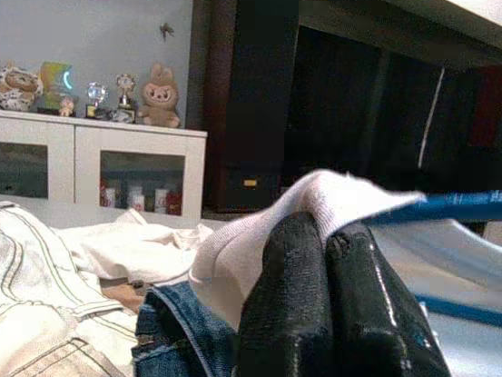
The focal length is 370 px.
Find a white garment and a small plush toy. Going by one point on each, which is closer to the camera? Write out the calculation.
White garment: at (226, 270), depth ≈ 12.5 cm
Small plush toy: at (160, 91), depth ≈ 142.0 cm
Depths: 12.5 < 142.0
Closer to the camera: white garment
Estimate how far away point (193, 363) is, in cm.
18.9
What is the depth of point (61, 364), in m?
0.180
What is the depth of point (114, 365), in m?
0.201
